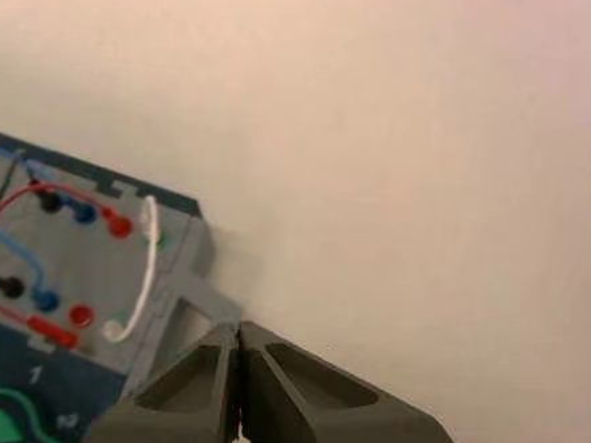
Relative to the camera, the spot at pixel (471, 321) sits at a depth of 16.2 in.
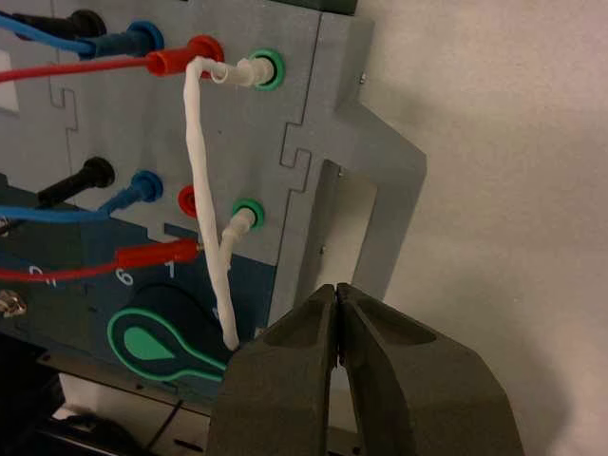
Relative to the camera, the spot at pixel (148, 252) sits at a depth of 6.0 in.
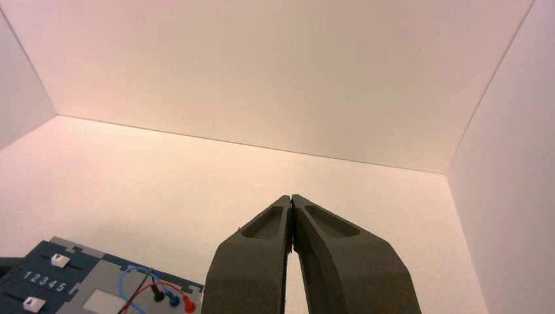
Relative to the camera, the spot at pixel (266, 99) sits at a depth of 25.6 in.
